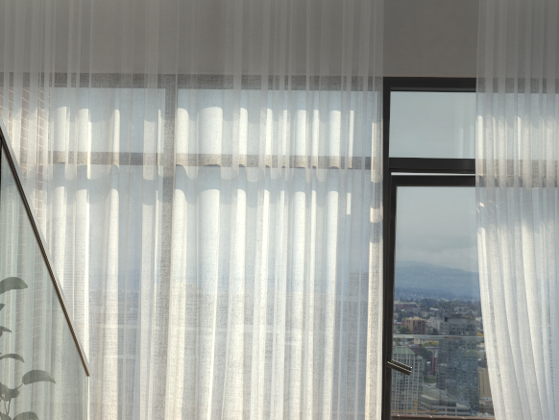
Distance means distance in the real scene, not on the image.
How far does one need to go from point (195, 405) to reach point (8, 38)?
2.20 meters

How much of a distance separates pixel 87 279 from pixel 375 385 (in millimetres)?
1615

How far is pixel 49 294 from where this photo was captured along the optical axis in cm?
248

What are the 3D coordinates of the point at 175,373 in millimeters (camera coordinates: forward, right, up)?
(4533, -562, -882)

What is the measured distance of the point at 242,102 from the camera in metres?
4.69

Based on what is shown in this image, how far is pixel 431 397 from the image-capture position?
490 centimetres

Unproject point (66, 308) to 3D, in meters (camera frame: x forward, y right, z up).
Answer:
(2.67, -0.68, -0.32)

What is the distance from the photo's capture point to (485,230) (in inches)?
179

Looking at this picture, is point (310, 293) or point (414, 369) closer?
point (310, 293)

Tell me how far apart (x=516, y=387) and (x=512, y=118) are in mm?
1367

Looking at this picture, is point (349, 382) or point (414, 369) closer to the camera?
point (349, 382)

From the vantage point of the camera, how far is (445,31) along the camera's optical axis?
4.74 meters

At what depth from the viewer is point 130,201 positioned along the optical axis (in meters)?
4.60

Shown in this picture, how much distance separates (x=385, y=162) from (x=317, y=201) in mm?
496

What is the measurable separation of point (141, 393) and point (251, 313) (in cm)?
72

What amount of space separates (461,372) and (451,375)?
0.06m

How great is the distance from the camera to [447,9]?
4.75 metres

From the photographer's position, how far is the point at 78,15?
452 centimetres

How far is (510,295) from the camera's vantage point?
4.41 meters

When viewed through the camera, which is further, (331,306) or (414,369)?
(414,369)

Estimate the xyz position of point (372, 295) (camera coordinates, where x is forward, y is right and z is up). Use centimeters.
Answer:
(448, 48, -45)
